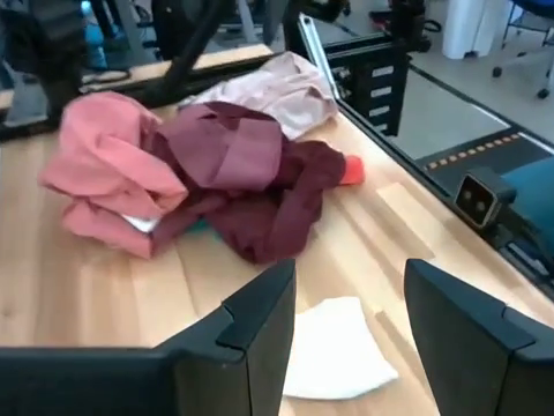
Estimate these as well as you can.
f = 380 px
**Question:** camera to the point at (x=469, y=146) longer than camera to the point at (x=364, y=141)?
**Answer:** Yep.

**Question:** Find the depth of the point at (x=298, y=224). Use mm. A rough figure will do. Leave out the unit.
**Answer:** 341

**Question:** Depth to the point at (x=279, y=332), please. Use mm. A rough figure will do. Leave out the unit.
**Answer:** 81

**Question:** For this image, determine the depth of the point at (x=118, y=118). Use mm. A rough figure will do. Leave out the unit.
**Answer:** 368

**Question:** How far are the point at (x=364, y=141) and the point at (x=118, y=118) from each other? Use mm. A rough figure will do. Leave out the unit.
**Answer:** 292

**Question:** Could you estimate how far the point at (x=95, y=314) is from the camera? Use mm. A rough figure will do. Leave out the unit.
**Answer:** 331

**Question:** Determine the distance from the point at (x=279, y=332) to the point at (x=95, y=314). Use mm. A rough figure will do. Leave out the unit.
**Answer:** 300

